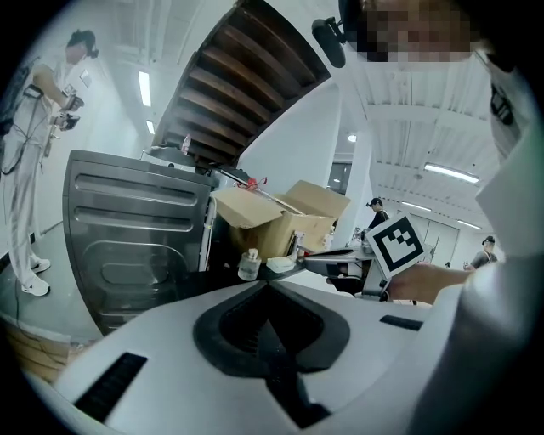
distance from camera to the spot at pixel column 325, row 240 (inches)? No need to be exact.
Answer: Approx. 34 inches.
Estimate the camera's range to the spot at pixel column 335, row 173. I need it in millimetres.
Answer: Approx. 5603 millimetres.
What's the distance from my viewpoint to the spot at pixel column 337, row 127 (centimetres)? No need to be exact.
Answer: Approx. 113 centimetres.
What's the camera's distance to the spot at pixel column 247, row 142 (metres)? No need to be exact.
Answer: Approx. 1.97 metres.
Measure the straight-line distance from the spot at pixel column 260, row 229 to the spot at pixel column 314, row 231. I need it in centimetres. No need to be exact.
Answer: Approx. 33 centimetres.
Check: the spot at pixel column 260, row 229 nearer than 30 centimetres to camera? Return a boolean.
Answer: False
